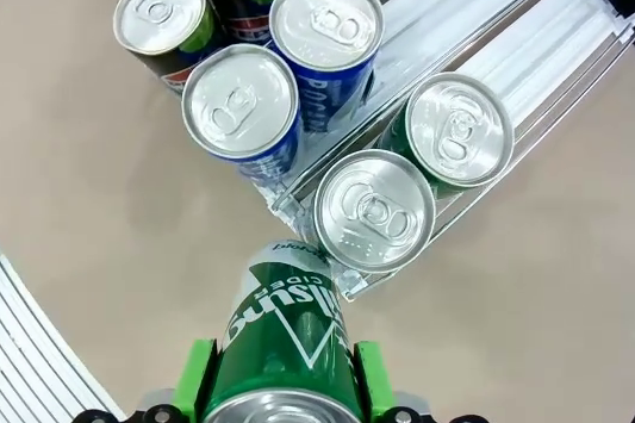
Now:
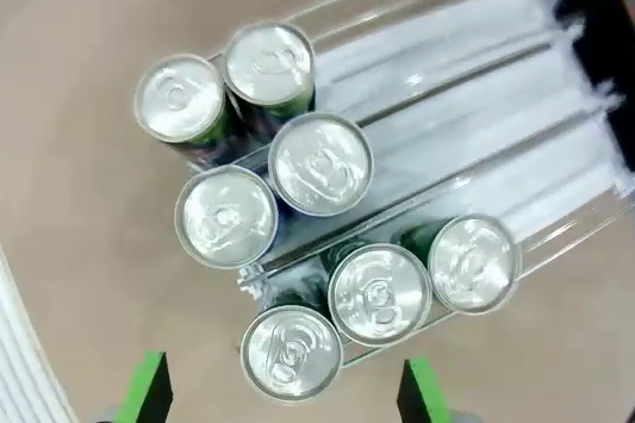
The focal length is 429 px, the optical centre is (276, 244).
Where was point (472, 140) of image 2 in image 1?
[465, 14]
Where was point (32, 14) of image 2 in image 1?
out of view
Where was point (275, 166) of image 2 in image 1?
[279, 32]
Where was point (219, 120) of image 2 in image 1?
[205, 25]
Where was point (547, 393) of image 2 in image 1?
[618, 259]
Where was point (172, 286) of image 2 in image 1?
[199, 242]
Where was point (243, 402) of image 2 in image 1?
hidden
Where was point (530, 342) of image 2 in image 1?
[587, 206]
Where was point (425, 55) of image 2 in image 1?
out of view
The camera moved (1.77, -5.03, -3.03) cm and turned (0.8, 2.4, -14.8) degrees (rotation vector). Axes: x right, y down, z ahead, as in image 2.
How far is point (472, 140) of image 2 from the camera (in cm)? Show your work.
Match in image 1: (465, 14)
Lens distortion: too large to triangulate
Depth ≈ 33.0 cm
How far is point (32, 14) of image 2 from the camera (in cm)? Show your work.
Match in image 1: out of view, so can't triangulate
Depth ≈ 36.1 cm
